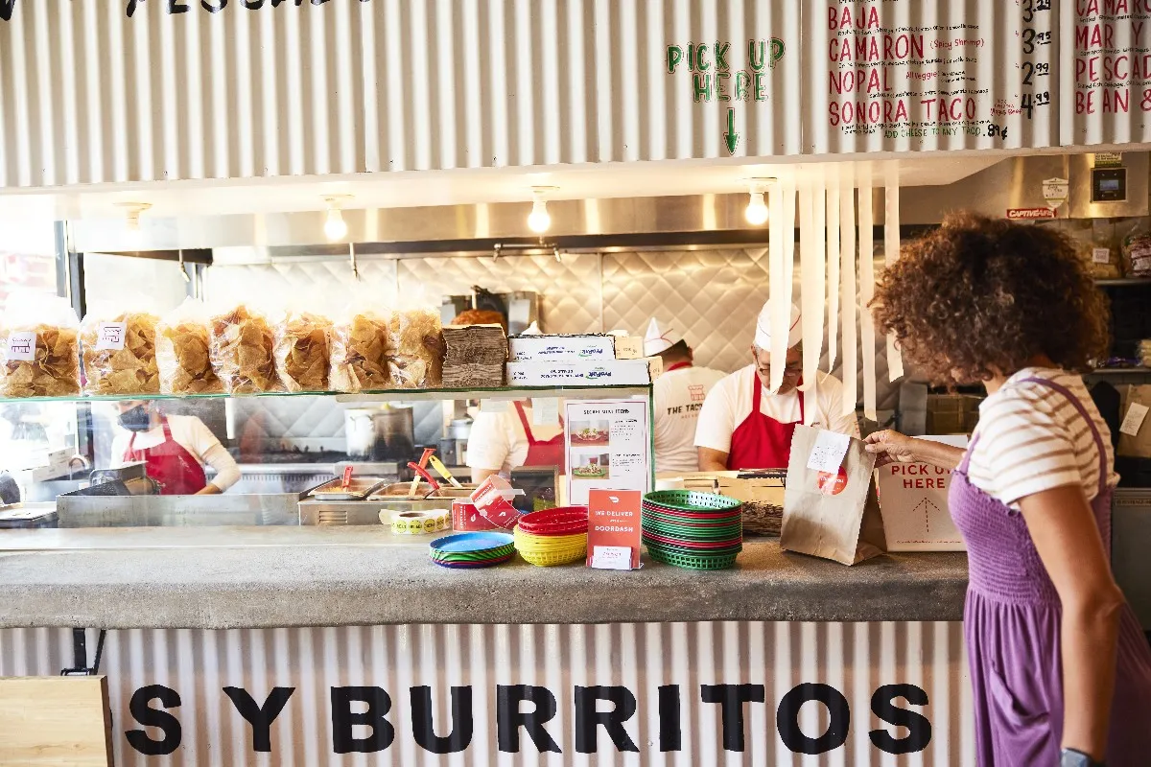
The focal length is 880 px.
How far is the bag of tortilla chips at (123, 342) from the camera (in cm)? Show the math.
Opposite edges: (115, 301), (115, 395)
Physical span ≈ 27.8 cm
Span in the image = 395 − 301 = 94 px
Distance = focal length × physical span ÷ span in the image = 880 × 27.8 ÷ 94 = 260.3 cm
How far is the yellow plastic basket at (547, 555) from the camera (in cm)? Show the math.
Opposite edges: (518, 555), (586, 555)
Physical span ≈ 17.8 cm
Span in the image = 586 − 518 = 68 px
Distance = focal length × physical span ÷ span in the image = 880 × 17.8 ÷ 68 = 230.4 cm
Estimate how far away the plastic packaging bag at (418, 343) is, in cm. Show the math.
Opposite edges: (415, 309), (415, 388)
Physical span ≈ 23.2 cm
Span in the image = 388 − 309 = 79 px
Distance = focal length × physical span ÷ span in the image = 880 × 23.2 ÷ 79 = 258.4 cm
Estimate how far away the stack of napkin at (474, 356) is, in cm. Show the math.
Opposite edges: (443, 357), (507, 357)
Physical span ≈ 18.8 cm
Span in the image = 507 − 443 = 64 px
Distance = focal length × physical span ÷ span in the image = 880 × 18.8 ÷ 64 = 258.5 cm
